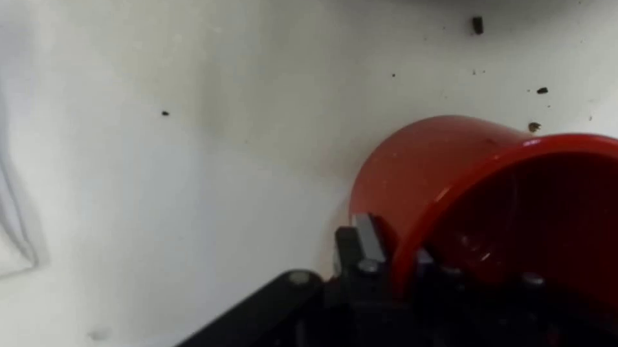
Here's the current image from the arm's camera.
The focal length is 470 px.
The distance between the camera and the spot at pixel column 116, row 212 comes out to 202 millimetres.
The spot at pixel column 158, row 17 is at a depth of 191 millimetres.
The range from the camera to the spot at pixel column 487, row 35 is 216 millimetres.
